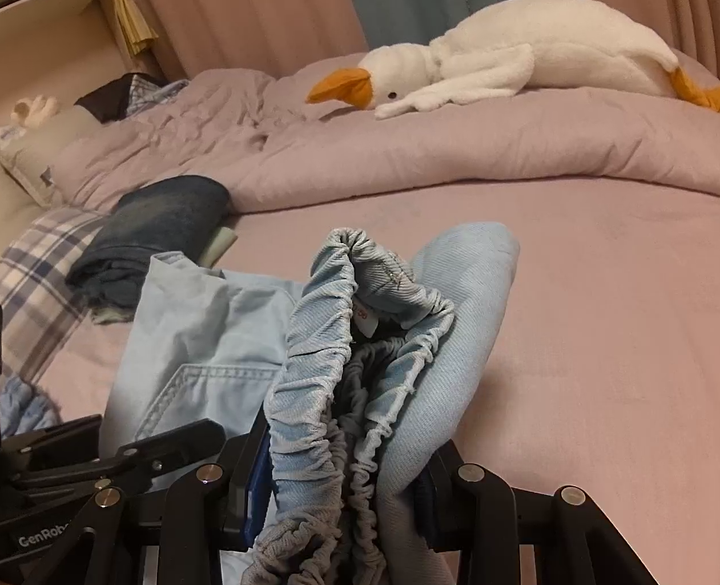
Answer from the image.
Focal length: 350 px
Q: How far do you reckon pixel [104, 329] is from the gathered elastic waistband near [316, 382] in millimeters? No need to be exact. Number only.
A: 517
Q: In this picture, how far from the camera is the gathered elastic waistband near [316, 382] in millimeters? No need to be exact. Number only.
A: 87
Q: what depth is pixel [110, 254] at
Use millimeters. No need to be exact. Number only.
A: 360
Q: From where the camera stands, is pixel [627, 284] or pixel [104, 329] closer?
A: pixel [627, 284]
